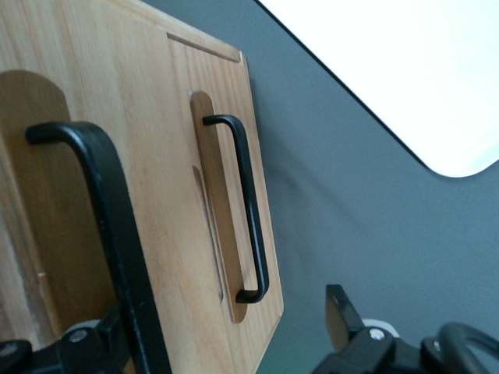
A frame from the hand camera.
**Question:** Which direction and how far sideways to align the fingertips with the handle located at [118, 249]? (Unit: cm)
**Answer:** left 3.8 centimetres

